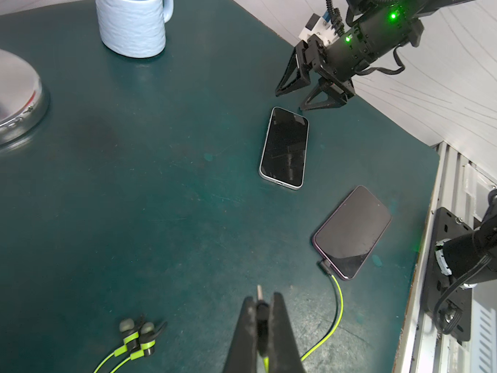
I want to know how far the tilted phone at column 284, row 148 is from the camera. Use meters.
roughly 0.408 meters
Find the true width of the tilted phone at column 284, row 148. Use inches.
roughly 2.9 inches
